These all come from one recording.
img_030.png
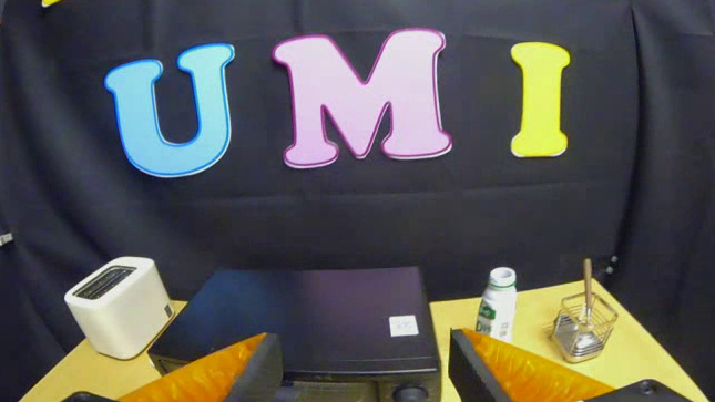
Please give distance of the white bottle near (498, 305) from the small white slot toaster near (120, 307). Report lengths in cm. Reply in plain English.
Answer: roughly 65.2 cm
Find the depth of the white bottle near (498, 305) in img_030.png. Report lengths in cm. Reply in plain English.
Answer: Looks like 52.5 cm.
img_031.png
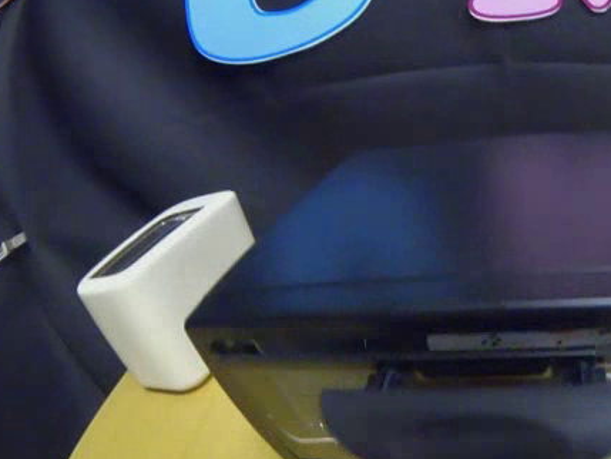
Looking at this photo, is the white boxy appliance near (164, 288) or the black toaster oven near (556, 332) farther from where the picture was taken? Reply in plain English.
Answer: It's the white boxy appliance.
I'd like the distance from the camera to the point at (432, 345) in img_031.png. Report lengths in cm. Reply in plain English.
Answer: 14.5 cm, roughly.
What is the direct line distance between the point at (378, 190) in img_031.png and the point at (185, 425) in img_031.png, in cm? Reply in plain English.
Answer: It comes to 31.9 cm.
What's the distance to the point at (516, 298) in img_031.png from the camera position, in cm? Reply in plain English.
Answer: 13.0 cm.
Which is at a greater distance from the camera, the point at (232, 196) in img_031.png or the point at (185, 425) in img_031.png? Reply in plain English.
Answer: Looks like the point at (232, 196) in img_031.png.
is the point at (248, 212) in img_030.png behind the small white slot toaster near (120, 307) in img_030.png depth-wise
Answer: Yes
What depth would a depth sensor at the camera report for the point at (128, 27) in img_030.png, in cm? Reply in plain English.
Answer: That's 68.6 cm.
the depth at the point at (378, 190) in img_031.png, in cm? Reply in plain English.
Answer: I'd estimate 26.1 cm.
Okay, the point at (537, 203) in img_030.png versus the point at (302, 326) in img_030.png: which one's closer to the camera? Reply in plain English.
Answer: The point at (302, 326) in img_030.png is nearer.
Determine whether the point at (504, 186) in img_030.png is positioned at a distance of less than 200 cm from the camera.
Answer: Yes
